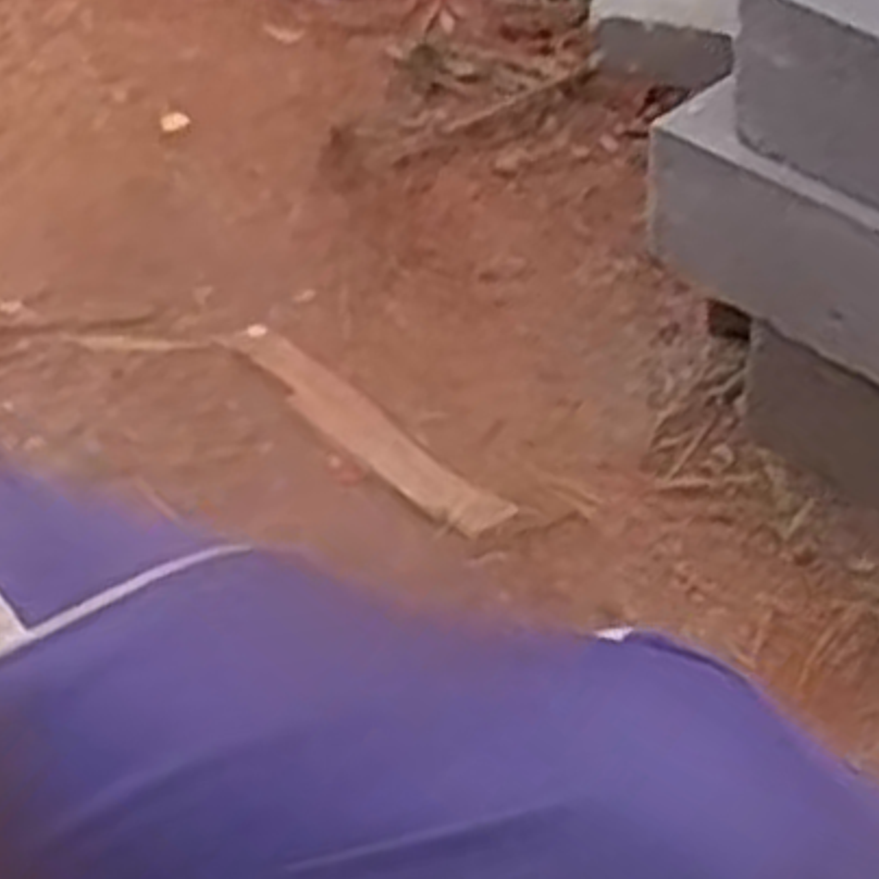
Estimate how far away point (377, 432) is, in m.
1.09
